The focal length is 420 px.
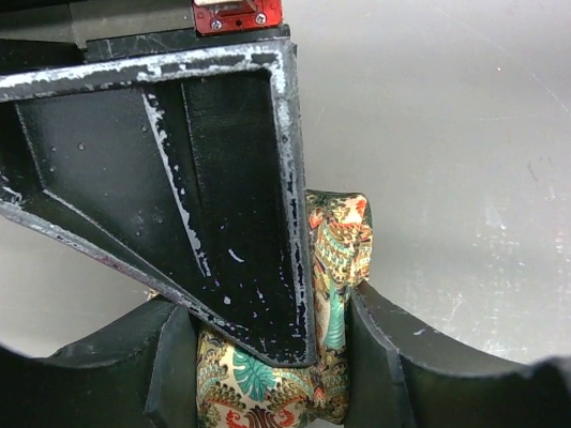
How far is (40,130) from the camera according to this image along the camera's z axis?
78 millimetres

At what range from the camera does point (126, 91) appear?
2.98 inches

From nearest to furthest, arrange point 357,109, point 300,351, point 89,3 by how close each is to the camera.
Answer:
point 89,3 → point 300,351 → point 357,109

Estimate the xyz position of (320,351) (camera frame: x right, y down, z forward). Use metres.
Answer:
(0.009, 0.035, 0.108)

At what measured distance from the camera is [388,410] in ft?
0.241

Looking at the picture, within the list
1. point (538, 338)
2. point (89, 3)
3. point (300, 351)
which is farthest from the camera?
point (538, 338)

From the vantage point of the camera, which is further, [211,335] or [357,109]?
[357,109]

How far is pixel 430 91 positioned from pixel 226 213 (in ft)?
0.439

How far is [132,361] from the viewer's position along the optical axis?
0.066 metres

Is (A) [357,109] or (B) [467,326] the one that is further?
(A) [357,109]

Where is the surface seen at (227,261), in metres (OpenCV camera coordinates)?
(-0.013, 0.010, 0.091)

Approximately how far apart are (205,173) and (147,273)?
0.026 metres

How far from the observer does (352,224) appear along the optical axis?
11.1cm

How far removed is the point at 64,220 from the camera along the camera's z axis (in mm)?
82

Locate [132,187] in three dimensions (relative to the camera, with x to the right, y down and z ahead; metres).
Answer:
(-0.031, -0.005, 0.084)

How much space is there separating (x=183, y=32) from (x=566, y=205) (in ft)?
0.511

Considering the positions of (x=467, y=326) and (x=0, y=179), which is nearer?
(x=0, y=179)

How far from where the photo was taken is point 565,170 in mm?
167

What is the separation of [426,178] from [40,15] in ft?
0.468

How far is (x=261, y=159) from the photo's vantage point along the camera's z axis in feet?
0.267

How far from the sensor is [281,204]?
8.5 cm

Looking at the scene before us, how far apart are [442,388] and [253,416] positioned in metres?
0.070
